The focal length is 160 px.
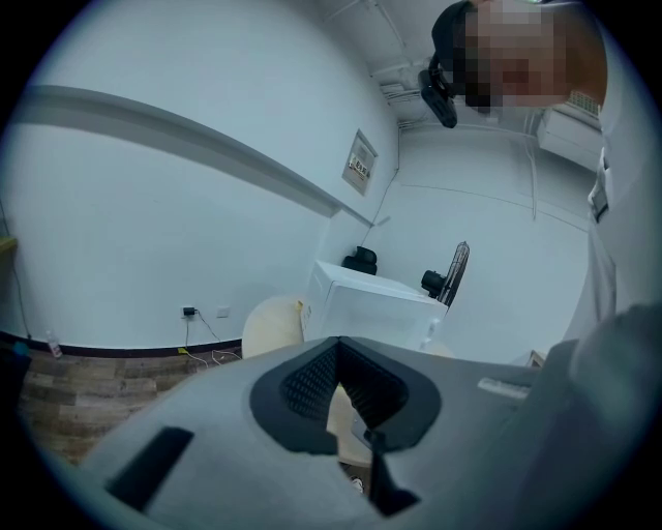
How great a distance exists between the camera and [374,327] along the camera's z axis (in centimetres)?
40.4

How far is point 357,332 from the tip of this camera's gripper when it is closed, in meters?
0.316

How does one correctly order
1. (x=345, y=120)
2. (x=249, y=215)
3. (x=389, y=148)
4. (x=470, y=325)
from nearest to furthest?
(x=249, y=215) → (x=345, y=120) → (x=470, y=325) → (x=389, y=148)

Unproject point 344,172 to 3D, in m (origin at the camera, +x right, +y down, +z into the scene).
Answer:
(0.086, -0.822, 1.324)

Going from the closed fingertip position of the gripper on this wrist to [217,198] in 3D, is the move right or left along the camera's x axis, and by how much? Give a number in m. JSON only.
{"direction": "left", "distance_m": 0.724}

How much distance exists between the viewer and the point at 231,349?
1070 millimetres

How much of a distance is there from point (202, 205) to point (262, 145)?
49.6cm

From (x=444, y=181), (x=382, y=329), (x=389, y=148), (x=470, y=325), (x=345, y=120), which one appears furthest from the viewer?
(x=389, y=148)

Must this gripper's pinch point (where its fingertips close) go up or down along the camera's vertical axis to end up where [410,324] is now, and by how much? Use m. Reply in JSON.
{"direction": "down", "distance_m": 0.145}

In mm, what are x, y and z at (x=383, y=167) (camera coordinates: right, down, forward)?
(586, -1163, 1712)

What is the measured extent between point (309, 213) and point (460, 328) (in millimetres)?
1913

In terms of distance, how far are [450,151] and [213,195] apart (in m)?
2.487

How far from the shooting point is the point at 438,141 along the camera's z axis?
5.039 ft

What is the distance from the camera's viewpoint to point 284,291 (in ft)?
4.580

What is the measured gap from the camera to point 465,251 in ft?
3.302

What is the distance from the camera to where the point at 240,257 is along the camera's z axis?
1005 mm

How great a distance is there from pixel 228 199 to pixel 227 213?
0.092 meters

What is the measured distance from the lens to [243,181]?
85.9cm

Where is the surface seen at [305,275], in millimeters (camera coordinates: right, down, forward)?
(-299, 145, 1539)

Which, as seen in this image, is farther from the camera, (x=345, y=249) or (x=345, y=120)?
(x=345, y=249)

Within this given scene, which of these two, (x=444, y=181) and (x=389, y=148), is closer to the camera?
(x=444, y=181)

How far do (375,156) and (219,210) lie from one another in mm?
1670

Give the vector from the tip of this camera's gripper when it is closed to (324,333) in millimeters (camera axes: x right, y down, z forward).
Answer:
(-36, 125, 254)

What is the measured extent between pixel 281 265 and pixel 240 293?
0.404 m

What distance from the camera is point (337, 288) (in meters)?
0.349

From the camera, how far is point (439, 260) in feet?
5.057

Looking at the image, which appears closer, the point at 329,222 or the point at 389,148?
the point at 329,222
